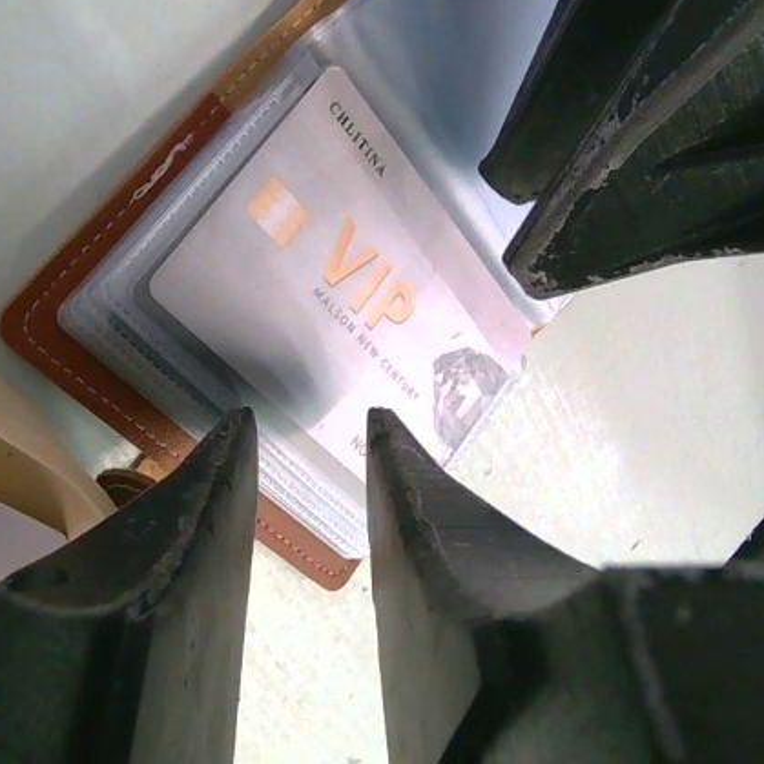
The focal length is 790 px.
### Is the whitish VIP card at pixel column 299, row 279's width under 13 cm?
Yes

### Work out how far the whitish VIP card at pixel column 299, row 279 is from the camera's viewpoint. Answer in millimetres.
About 148 mm

